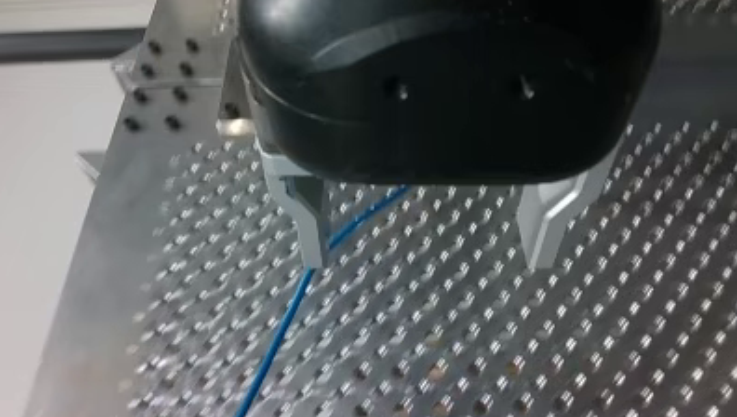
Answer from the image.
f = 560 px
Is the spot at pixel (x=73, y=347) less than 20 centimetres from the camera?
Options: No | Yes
No
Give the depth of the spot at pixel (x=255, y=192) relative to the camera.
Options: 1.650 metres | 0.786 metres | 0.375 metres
0.375 metres
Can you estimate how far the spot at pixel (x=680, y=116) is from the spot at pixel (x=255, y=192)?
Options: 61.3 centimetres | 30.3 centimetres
30.3 centimetres
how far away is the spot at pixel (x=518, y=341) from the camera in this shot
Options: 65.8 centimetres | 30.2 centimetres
30.2 centimetres
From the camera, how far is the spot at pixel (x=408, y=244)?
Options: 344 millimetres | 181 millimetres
344 millimetres
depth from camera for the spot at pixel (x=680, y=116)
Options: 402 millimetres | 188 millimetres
402 millimetres
